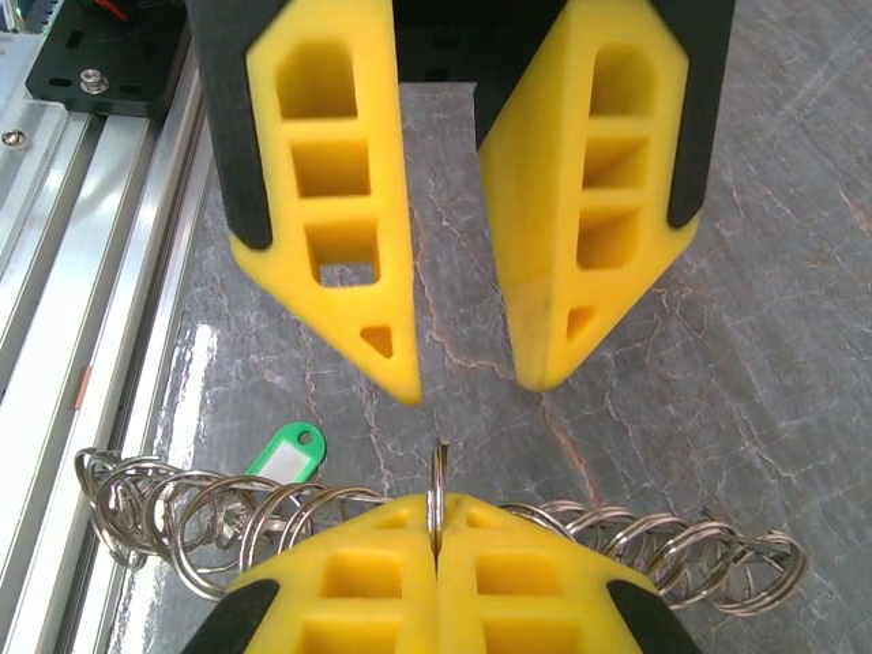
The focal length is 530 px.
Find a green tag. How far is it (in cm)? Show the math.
Position in the image: (286, 454)
Edge pixels: (270, 441), (313, 475)
Size in the image = √((313 − 270)² + (475 − 441)²) = 55 px
Physical size ≈ 2.3 cm
Distance from the camera = focal length × physical size ÷ size in the image = 530 × 2.3 ÷ 55 = 22.2 cm
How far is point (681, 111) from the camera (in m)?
0.08
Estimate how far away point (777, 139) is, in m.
0.36
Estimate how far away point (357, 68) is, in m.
0.07
